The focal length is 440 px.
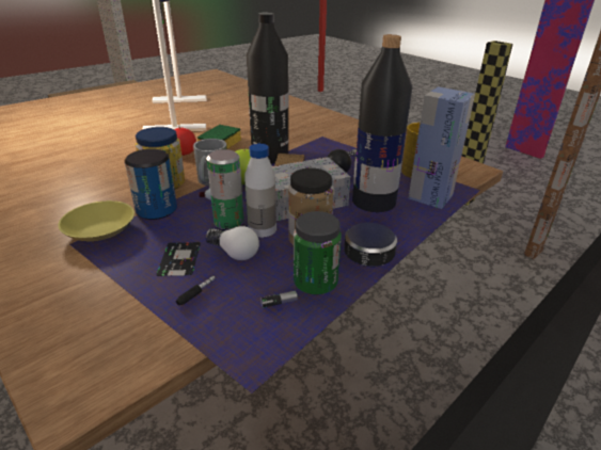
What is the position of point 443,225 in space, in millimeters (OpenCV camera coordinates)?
(723, 2, 2203)

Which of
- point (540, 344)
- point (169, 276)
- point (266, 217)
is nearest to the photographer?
point (540, 344)

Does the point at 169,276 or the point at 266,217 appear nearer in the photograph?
the point at 169,276

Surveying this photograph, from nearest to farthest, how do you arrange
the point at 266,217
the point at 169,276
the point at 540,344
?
the point at 540,344
the point at 169,276
the point at 266,217

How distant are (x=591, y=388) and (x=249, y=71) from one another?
56.23 inches

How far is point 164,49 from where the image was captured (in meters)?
1.070

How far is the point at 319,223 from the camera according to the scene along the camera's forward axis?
611 mm

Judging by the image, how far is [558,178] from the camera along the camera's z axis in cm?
175.1

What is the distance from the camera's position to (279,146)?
3.293 ft

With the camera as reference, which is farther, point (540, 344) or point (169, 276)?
point (169, 276)

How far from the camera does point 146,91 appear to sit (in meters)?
1.478

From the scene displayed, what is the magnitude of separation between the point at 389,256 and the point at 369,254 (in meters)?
0.035

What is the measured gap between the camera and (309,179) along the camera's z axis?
69.0cm

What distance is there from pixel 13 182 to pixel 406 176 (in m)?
0.819

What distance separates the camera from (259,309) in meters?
0.624

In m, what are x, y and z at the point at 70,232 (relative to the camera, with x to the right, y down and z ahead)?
(-0.381, 0.013, 0.761)

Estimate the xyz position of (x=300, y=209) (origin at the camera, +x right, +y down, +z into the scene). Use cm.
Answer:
(0.1, -2.4, 69.5)

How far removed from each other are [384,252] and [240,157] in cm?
36.8

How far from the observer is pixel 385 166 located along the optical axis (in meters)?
0.792

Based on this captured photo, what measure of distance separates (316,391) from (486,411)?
106.7 centimetres

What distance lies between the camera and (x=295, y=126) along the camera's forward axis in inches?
48.35

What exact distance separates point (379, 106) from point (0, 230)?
679 millimetres
